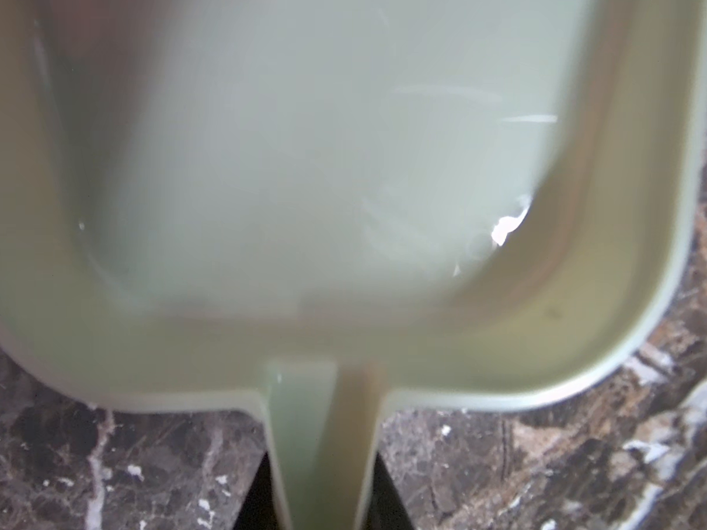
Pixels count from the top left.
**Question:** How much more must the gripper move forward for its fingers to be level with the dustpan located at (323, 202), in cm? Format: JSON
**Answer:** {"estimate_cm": 2.1}

